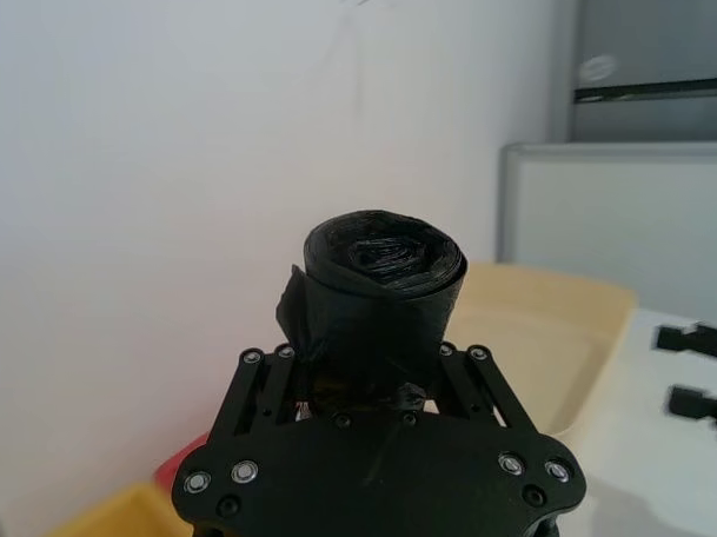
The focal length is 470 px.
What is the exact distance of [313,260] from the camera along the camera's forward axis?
0.437 feet

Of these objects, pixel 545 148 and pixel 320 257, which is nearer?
pixel 320 257

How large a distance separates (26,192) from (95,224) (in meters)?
0.050

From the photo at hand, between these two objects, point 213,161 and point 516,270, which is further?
point 516,270

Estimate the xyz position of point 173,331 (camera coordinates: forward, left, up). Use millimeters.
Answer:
(422, 169, -58)

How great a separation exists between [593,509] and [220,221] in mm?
408

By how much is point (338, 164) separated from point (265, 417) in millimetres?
458

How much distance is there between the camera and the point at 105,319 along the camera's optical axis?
373 mm

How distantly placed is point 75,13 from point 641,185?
82.8 cm

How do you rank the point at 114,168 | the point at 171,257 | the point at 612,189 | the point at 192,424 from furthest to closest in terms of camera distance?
the point at 612,189 > the point at 192,424 > the point at 171,257 > the point at 114,168

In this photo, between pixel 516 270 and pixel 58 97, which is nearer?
pixel 58 97

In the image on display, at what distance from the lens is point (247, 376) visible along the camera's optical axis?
0.470ft

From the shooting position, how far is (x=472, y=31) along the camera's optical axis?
0.736 m

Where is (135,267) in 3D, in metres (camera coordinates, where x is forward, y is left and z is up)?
(0.386, 0.186, 0.000)

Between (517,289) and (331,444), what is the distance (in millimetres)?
618

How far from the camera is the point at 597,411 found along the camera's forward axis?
0.480 meters

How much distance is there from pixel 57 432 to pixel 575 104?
112.5cm

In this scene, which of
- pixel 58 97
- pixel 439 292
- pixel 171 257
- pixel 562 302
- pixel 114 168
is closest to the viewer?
pixel 439 292

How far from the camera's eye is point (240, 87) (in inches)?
17.12

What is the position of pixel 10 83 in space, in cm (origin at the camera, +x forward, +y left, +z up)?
(30.2, 22.8, 12.1)

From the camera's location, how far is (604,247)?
0.858 meters

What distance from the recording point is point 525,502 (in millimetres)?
93

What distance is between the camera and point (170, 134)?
39.0 centimetres
